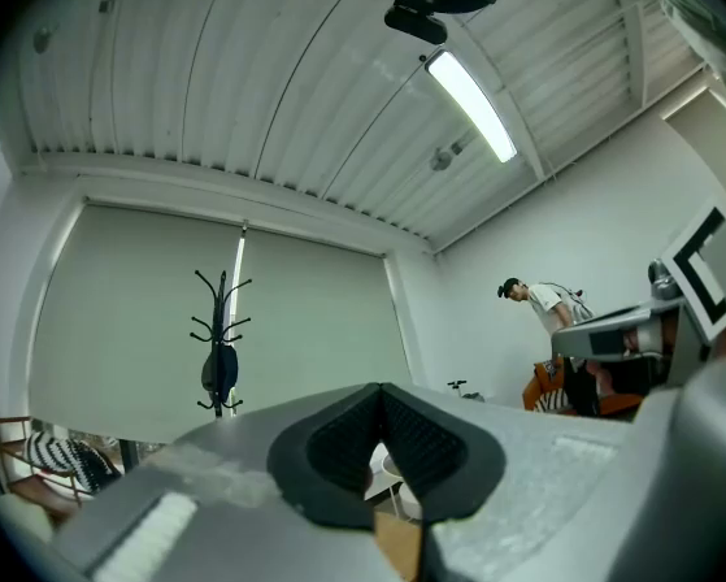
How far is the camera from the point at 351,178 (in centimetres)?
180.1

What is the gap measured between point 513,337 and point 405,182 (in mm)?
2245

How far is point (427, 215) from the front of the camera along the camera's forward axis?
2453 mm

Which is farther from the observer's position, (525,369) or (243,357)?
(525,369)

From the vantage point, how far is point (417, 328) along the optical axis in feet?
7.00

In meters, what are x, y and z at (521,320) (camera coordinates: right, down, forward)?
(1.916, 0.370, 1.956)

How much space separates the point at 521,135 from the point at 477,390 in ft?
9.79

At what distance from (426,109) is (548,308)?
184.5 centimetres

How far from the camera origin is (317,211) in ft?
6.30

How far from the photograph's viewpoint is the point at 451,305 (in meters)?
2.74

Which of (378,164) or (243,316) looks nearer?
(243,316)

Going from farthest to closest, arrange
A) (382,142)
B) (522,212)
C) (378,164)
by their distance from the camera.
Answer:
1. (522,212)
2. (378,164)
3. (382,142)

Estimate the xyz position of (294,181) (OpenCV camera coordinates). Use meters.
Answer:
(-0.691, -1.079, 1.733)

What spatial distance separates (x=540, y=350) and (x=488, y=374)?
0.73 metres

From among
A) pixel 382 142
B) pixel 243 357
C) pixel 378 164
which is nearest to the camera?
pixel 243 357

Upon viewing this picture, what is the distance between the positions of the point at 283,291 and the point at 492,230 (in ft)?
8.98

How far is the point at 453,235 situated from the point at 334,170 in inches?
76.43

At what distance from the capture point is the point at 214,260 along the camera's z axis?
143.4cm

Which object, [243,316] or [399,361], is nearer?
[243,316]

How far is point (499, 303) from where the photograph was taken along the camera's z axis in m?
2.21

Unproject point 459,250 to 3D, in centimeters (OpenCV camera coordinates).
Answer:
(146.3, -62.4, 274.7)

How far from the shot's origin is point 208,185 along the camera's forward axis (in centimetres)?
134.6

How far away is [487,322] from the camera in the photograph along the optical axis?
7.521 ft
